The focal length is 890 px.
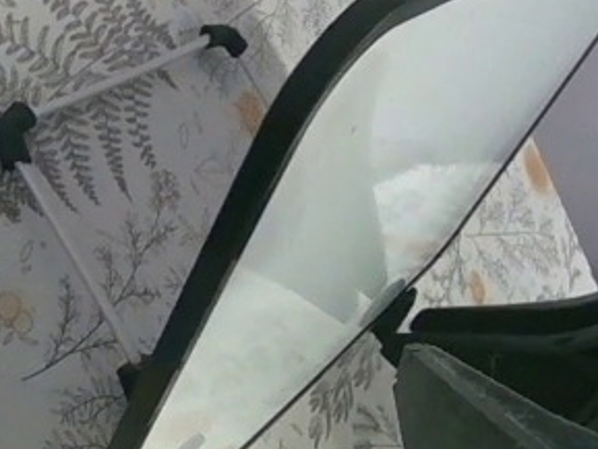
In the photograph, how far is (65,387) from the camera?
11.72 inches

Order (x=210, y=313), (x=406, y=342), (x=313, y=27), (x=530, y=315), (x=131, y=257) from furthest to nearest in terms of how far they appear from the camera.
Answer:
(x=313, y=27)
(x=406, y=342)
(x=530, y=315)
(x=131, y=257)
(x=210, y=313)

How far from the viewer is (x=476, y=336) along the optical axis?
0.408 m

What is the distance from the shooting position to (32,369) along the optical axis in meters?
0.289

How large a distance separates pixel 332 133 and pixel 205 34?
0.287 m

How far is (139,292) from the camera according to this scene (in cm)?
34.0

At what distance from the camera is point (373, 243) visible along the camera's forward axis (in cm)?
25.3

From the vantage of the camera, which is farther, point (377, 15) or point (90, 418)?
point (90, 418)

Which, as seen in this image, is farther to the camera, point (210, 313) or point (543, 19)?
point (543, 19)

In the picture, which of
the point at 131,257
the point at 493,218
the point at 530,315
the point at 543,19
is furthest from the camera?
the point at 493,218

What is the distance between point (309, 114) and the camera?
0.131 m

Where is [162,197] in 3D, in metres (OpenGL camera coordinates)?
(-0.058, 0.011, -0.366)

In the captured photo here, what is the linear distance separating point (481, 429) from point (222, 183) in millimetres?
296

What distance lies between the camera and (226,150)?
0.410m

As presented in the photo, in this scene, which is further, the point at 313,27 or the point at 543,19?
the point at 313,27

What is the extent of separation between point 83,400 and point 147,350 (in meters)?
0.038

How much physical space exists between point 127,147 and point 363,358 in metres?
0.171

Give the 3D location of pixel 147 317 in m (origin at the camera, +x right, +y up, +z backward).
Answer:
(-0.059, -0.036, -0.340)

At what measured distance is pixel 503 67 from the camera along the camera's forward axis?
24.3 centimetres

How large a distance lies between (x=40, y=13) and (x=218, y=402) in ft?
0.626

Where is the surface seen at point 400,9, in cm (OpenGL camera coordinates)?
(1.4, 3.2, -13.6)

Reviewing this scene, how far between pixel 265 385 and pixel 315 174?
0.122 meters

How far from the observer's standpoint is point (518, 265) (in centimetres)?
64.6
